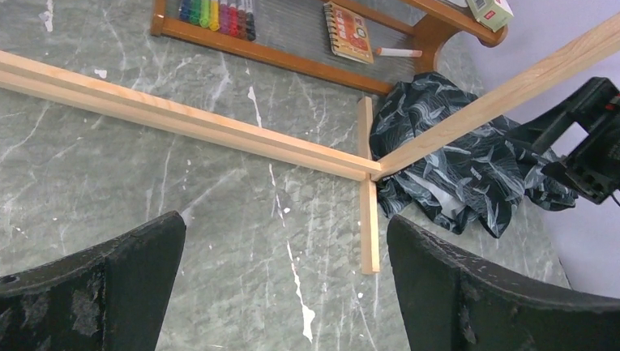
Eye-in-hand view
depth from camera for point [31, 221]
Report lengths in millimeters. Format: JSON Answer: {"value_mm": 295}
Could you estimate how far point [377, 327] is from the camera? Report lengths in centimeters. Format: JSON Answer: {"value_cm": 44}
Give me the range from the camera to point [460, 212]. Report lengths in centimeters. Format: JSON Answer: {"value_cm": 57}
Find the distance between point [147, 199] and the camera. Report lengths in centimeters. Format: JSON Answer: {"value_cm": 35}
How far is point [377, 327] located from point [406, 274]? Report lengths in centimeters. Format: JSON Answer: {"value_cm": 35}
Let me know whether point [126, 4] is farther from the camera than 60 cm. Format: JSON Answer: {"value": false}
